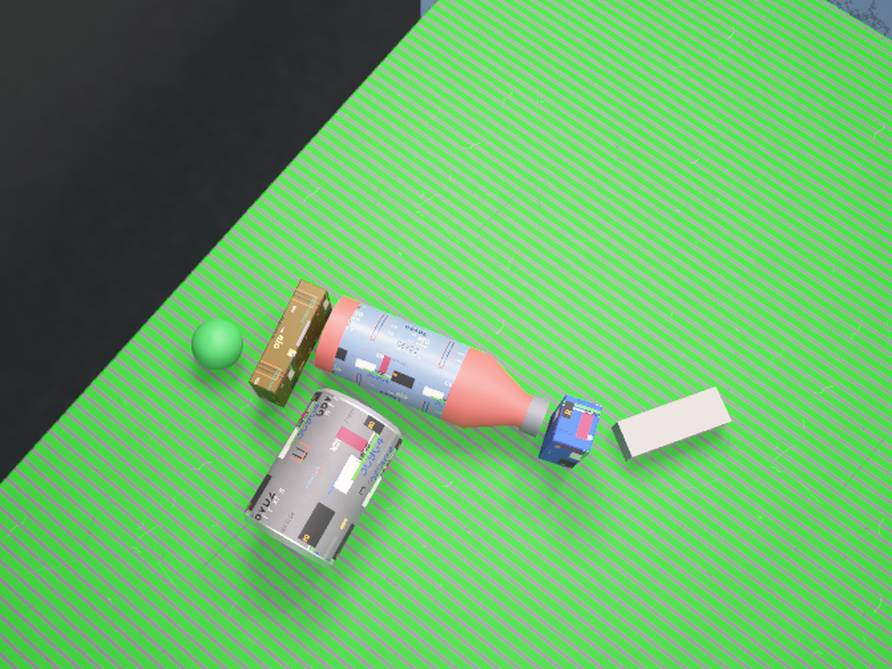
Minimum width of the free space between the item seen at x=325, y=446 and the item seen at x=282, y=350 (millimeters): 23 millimetres
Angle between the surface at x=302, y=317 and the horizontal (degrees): 1°
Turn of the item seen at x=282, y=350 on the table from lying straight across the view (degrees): 67°
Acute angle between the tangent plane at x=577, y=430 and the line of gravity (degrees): 90°
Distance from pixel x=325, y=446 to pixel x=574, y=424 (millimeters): 174 millimetres
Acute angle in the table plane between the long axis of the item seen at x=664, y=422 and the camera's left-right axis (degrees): 20°
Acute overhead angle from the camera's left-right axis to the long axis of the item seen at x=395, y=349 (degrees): 22°
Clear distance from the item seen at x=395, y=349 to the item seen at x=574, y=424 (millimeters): 7 millimetres
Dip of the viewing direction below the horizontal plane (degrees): 73°
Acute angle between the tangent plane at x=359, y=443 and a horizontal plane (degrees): 24°
